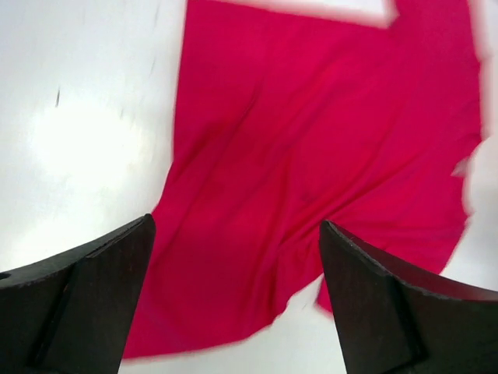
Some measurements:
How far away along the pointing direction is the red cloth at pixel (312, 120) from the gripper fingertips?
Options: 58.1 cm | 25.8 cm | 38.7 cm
25.8 cm
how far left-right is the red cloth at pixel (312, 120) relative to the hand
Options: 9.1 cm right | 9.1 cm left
9.1 cm right
